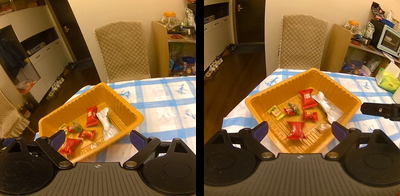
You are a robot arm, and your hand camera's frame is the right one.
How far is the yellow candy @ (x=276, y=113) from where the picture was taken? Round it. Say it as you would aloud.
=> twelve inches
How far into the scene is the spot at (x=325, y=14), counting from the camera? Round it. Say it as you would aloud.
=> thirty-six inches
Depth to the spot at (x=251, y=105), please. Round it. Say it as you would aloud.
=> ten inches
nearer the camera? the orange plastic tray @ (x=261, y=96) or the green tissue box @ (x=388, y=82)
=> the orange plastic tray
In the actual world, the green tissue box @ (x=388, y=82) is how far from the quilted chair @ (x=301, y=44)? Round it. Say it as you would aloud.
=> thirty-one inches
How much distance separates the camera from the silver pouch @ (x=327, y=105)? Round it. Say it as you would aloud.
=> fourteen inches
the depth at the quilted chair @ (x=301, y=44)? Round it. Say it as you would aloud.
=> thirty-eight inches
